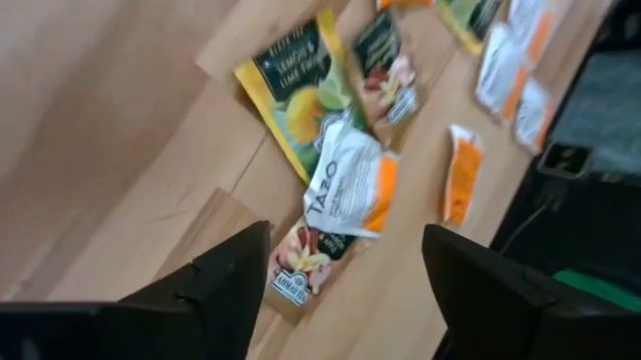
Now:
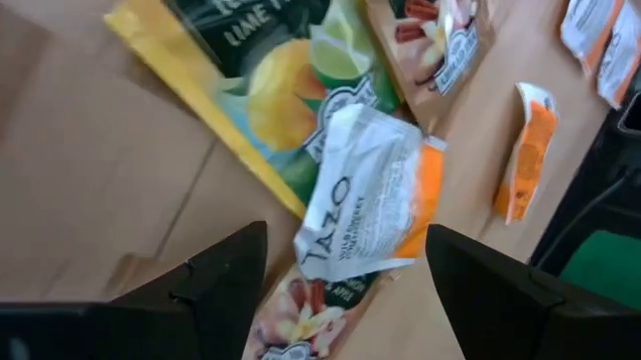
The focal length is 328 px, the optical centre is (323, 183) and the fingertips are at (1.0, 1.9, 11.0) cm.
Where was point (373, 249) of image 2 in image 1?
[350, 214]
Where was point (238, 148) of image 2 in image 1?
[278, 138]
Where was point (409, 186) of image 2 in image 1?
[373, 178]
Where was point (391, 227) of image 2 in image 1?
[361, 202]
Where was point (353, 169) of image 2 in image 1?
[338, 158]
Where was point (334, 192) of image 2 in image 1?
[327, 169]
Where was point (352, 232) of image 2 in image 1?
[337, 198]
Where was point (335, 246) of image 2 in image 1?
[326, 204]
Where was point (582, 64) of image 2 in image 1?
[499, 116]
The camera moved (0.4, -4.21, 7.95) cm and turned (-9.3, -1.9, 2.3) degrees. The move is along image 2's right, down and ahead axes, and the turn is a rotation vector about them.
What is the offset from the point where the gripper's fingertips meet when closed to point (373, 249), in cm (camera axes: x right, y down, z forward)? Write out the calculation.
Match in image 1: (350, 214)
Lens distortion: small
With the camera's turn undone = (350, 214) rotated by (9.3, 1.9, -2.3) degrees = (361, 159)
Shift in y = 159 - 249 = -90 px
Pixels from centre = 159 - 183 = -24 px
Depth = (focal length · move down - pixels from centre · move ahead) / shift = (328 · (-4.21) - (-24) · 7.95) / (-90) = (-1380.88 - (-190.8)) / (-90) = -1190.08 / (-90) = 13.2 cm
Right of the camera = (x - centre x) · depth / focal length = (373 - 323) · 13.2 / 328 = 2.0 cm
Down from the camera = (y - centre y) · depth / focal length = (249 - 183) · 13.2 / 328 = 2.7 cm
From the fingertips = (right, down, depth) - fingertips = (2.0, 2.7, 13.2) - (1.0, 1.9, 11.0) = (1.0, 0.8, 2.2) cm
Would closing now pinch that exact spot? no
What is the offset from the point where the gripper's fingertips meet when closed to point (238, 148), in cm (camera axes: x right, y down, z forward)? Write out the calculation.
Match in image 1: (278, 138)
Lens distortion: small
With the camera's turn undone = (278, 138) rotated by (9.3, 1.9, -2.3) degrees = (285, 84)
Shift in y = 84 - 148 = -64 px
Pixels from centre = 84 - 183 = -99 px
Depth = (focal length · move down - pixels from centre · move ahead) / shift = (328 · (-4.21) - (-99) · 7.95) / (-64) = (-1380.88 - (-787.05)) / (-64) = -593.83 / (-64) = 9.3 cm
Right of the camera = (x - centre x) · depth / focal length = (238 - 323) · 9.3 / 328 = -2.4 cm
Down from the camera = (y - centre y) · depth / focal length = (148 - 183) · 9.3 / 328 = -1.0 cm
From the fingertips = (right, down, depth) - fingertips = (-2.4, -1.0, 9.3) - (1.0, 1.9, 11.0) = (-3.4, -2.9, -1.7) cm
Would closing now pinch that exact spot? no
